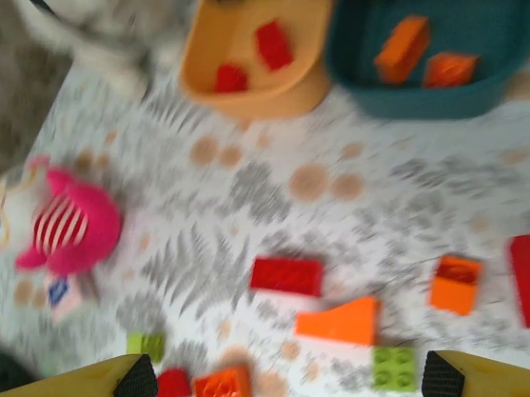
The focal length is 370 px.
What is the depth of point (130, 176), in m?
0.49
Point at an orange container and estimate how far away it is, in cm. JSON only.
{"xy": [254, 81], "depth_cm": 43.9}
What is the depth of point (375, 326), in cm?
29.4
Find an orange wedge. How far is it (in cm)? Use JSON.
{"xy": [340, 321], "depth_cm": 29.4}
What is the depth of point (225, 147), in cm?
43.5
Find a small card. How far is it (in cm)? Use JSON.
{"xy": [64, 295], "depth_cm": 43.6}
